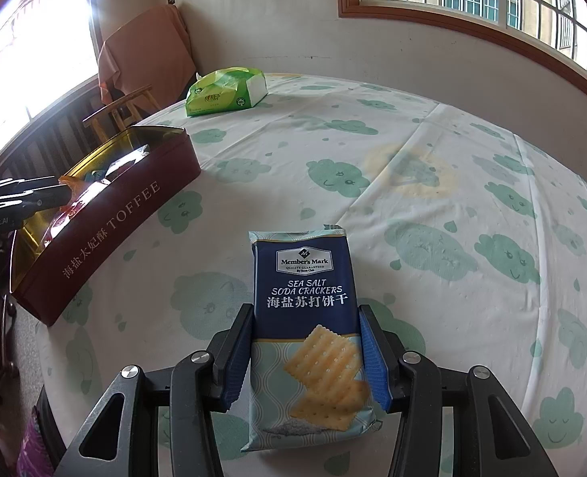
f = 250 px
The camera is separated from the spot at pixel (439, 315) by 12.0 cm.
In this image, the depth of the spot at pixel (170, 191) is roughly 21.9 cm.
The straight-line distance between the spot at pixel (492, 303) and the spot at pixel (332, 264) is 11.1 cm.
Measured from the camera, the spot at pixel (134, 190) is 18.2 cm away.
